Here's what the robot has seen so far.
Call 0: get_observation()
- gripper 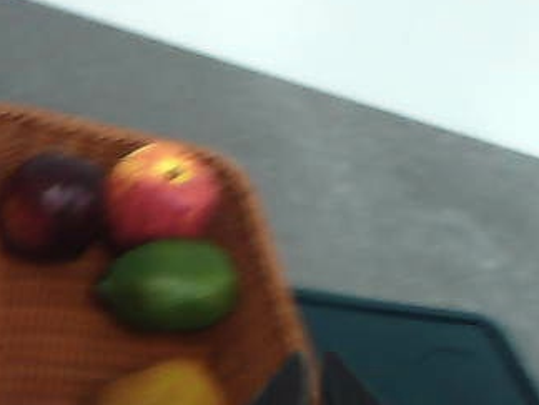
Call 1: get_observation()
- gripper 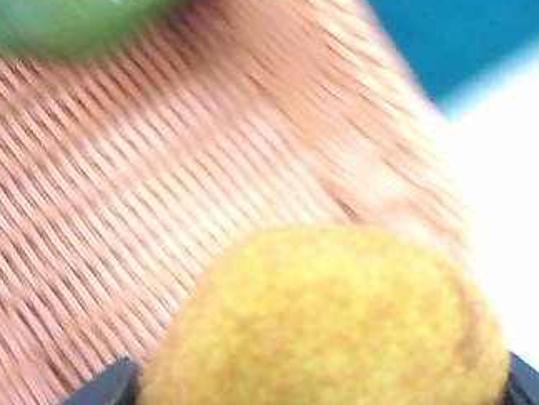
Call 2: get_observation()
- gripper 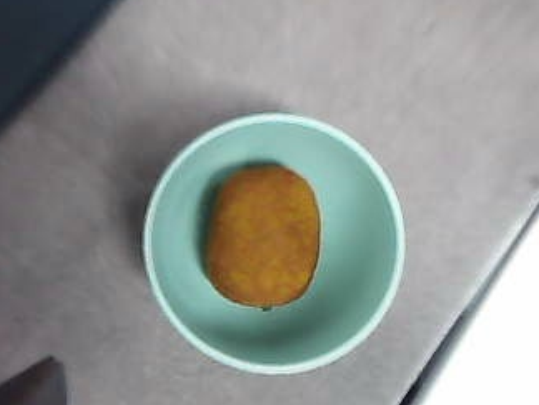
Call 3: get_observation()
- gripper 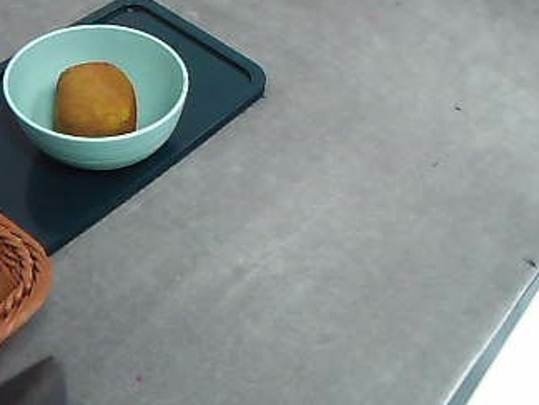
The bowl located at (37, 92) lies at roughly 54.7 centimeters from the camera.
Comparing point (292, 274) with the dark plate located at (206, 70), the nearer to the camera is point (292, 274).
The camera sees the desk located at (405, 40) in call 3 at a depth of 68.3 centimeters.
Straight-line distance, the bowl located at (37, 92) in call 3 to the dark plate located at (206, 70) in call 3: 14.2 centimeters.
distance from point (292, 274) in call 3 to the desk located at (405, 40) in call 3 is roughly 28.8 centimeters
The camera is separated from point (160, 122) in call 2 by 41.5 centimeters.
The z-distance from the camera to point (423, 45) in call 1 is 30.3 centimeters.
